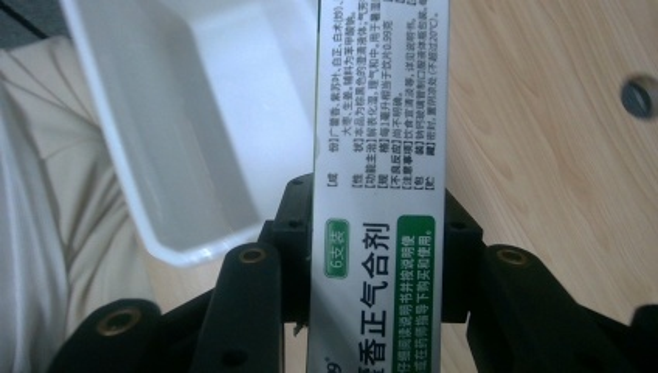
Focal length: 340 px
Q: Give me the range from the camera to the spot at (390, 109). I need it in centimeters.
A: Approx. 7.4 cm
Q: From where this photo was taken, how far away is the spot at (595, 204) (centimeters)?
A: Approx. 32.3 cm
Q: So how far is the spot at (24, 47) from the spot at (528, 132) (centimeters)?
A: Approx. 55.8 cm
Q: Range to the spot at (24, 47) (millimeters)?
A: Approx. 384 mm
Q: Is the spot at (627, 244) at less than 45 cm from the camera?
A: Yep
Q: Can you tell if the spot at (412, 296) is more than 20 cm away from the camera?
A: Nope
